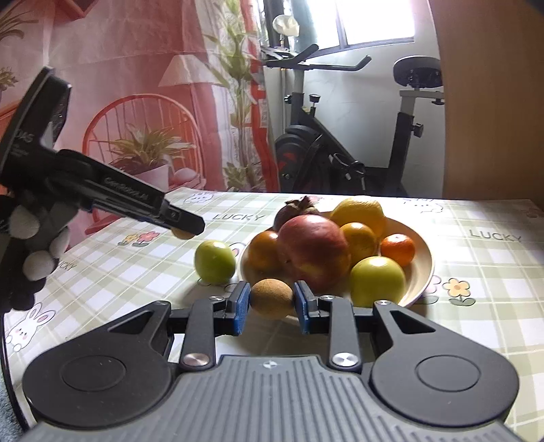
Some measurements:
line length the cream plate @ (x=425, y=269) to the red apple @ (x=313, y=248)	0.110 m.
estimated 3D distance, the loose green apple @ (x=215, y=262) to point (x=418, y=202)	0.348 m.
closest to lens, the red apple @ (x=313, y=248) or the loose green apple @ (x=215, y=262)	The red apple.
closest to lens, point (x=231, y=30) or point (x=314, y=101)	Point (x=231, y=30).
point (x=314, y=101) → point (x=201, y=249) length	1.067 m.
